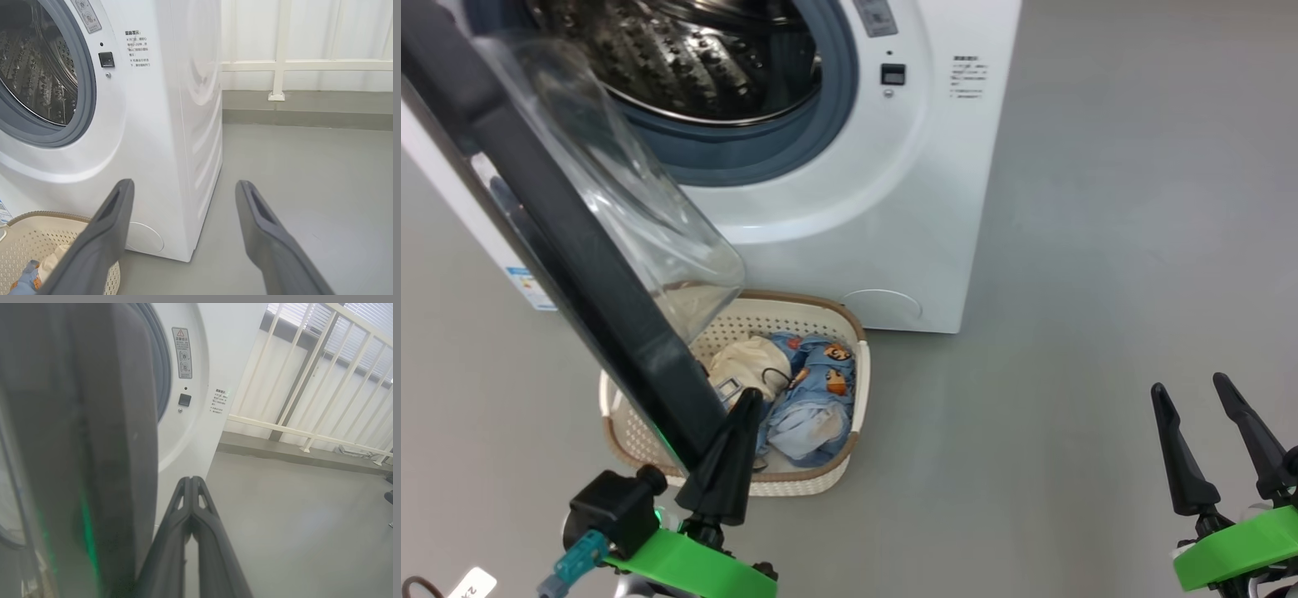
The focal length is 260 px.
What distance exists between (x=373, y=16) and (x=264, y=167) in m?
0.729

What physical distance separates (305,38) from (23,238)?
1.243 metres

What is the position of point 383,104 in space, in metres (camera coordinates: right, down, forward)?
(0.771, -0.174, 1.124)

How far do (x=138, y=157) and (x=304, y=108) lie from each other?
0.914 meters

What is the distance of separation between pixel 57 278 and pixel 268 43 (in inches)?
50.89

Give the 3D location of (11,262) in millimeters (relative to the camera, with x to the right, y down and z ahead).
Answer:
(-426, 263, 539)

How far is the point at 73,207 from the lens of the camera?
1.852 ft

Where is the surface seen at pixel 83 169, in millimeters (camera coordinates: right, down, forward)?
(-234, 45, 514)

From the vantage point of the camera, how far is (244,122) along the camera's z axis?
120.9 centimetres

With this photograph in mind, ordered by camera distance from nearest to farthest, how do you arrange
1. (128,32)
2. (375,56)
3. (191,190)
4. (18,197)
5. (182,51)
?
(128,32) → (182,51) → (191,190) → (18,197) → (375,56)

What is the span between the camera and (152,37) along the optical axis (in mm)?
336

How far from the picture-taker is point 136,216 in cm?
52.6

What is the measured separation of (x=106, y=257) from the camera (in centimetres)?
7.6

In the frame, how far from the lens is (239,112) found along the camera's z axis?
3.921 ft

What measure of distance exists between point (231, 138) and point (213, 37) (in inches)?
21.07

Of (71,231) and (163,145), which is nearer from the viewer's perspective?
(163,145)

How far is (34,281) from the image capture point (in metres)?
0.475

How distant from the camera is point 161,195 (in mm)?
475

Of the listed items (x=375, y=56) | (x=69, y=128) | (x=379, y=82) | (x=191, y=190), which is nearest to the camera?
(x=69, y=128)

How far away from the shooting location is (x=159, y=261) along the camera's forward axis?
1.978ft

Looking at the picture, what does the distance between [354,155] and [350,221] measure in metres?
0.335

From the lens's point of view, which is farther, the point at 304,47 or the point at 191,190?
the point at 304,47
